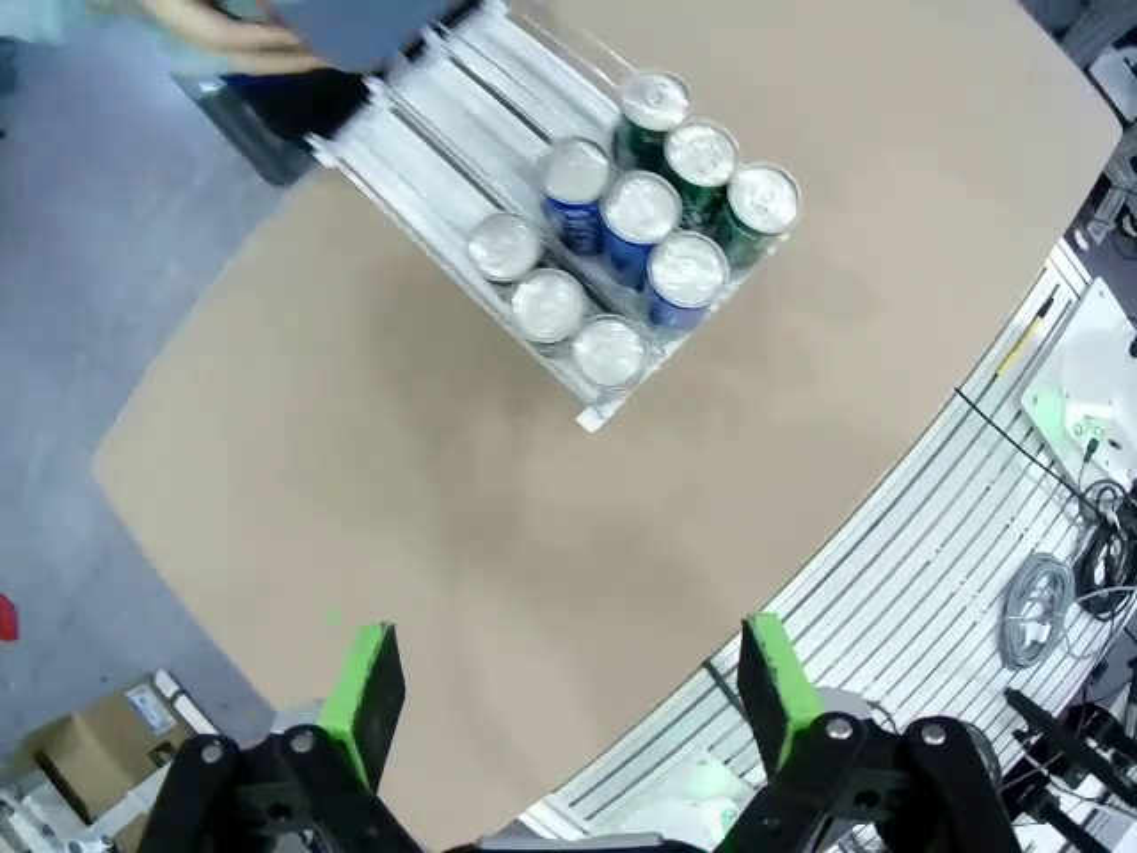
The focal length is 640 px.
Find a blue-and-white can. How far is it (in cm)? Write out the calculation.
Pixel: (574, 169)
Edge pixels: (544, 196), (601, 196)
Apparent size = 601 − 544 = 57 px
Real size ≈ 3.8 cm
Distance = focal length × real size ÷ apparent size = 640 × 3.8 ÷ 57 = 42.7 cm
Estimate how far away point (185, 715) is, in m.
1.45
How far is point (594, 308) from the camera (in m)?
0.54
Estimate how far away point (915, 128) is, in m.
0.53
